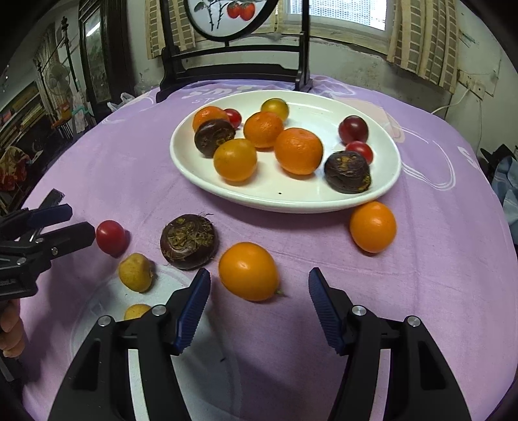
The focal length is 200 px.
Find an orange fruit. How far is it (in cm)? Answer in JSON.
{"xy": [248, 271], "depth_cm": 10.8}
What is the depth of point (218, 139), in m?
0.18
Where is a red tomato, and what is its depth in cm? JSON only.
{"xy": [111, 236], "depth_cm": 13.1}
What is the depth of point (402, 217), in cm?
15.5
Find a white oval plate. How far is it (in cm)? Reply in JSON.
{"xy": [291, 206], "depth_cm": 12.4}
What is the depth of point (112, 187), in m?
0.20
